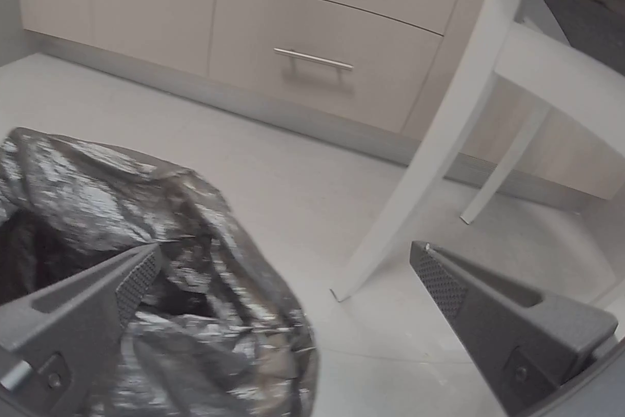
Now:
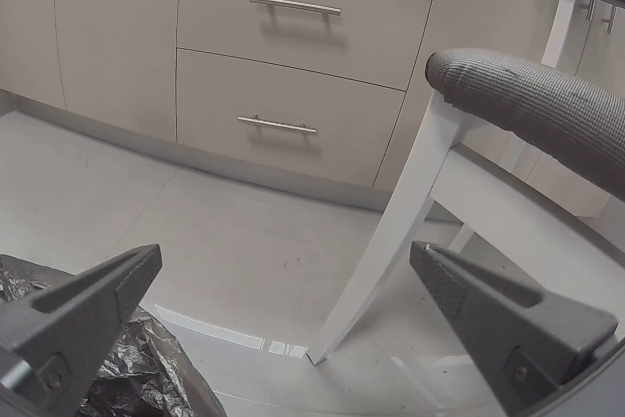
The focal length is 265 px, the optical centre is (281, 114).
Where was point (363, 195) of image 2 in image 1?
[390, 145]
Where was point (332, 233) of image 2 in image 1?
[357, 179]
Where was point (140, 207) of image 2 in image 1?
[165, 139]
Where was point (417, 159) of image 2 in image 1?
[481, 36]
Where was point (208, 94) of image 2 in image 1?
[245, 26]
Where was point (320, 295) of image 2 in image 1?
[345, 234]
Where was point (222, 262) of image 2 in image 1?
[247, 194]
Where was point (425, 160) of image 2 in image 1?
[489, 36]
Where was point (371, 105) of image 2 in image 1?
[409, 46]
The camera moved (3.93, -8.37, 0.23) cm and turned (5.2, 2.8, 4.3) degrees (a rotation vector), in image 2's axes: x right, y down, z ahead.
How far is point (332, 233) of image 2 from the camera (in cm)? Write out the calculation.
In image 1: (357, 179)
Lens distortion: too large to triangulate
Estimated depth ≈ 56.0 cm
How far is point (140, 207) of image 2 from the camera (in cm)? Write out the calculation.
In image 1: (165, 139)
Lens distortion: too large to triangulate
Estimated depth ≈ 53.0 cm
